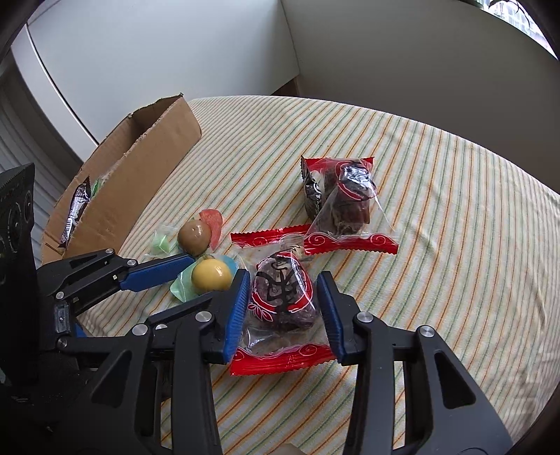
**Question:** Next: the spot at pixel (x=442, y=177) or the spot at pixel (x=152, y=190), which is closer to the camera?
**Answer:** The spot at pixel (x=442, y=177).

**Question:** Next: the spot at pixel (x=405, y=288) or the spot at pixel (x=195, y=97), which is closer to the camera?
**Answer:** The spot at pixel (x=405, y=288).

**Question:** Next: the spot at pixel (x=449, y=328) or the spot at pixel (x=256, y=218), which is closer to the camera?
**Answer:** The spot at pixel (x=449, y=328).

